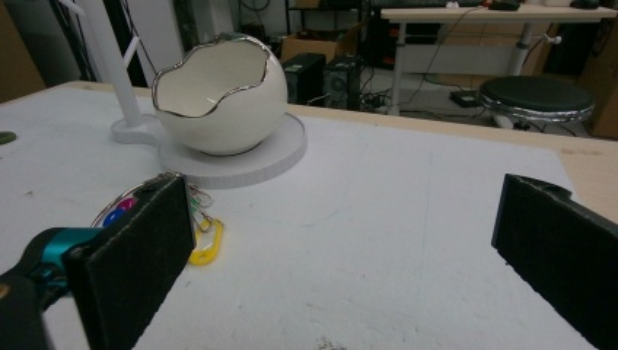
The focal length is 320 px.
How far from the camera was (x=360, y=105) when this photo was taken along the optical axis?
2033 mm

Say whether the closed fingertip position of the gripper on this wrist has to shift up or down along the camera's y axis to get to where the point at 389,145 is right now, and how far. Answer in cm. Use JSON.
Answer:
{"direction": "up", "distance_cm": 4.0}

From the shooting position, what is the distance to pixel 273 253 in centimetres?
23.7

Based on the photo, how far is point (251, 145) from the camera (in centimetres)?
32.1

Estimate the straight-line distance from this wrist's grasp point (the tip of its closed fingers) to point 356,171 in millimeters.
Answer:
214

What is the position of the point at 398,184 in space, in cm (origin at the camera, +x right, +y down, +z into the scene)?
(8.5, 0.9, 30.1)

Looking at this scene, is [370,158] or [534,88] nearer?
[370,158]

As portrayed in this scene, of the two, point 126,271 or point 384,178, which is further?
point 384,178

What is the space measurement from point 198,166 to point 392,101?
170.5 centimetres

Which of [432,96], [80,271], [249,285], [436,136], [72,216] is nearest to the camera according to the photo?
[80,271]

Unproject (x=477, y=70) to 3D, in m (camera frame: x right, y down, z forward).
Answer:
(1.000, -0.616, 1.869)

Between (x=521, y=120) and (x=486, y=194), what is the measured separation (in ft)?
2.692

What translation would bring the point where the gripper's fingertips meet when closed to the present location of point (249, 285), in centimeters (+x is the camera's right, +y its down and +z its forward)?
(-4.9, 6.8, 10.2)

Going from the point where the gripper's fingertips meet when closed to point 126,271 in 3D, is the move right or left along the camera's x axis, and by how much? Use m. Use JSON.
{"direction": "left", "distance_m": 0.043}

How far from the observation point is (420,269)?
220 millimetres

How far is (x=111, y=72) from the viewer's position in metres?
0.368

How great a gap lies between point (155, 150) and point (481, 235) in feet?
1.142

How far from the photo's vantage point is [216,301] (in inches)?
8.06

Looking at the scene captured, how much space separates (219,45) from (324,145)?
0.159 meters

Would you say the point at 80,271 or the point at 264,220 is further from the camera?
the point at 264,220

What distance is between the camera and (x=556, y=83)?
1.012 m

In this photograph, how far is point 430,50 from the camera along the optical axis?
1.897m

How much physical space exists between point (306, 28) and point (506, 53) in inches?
68.95

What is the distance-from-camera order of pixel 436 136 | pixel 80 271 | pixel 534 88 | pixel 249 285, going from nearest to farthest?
1. pixel 80 271
2. pixel 249 285
3. pixel 436 136
4. pixel 534 88

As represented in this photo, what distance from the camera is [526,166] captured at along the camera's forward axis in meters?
0.317

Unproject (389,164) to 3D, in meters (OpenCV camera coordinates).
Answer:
(0.085, -0.011, 0.331)

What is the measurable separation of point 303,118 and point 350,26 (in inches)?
106.97
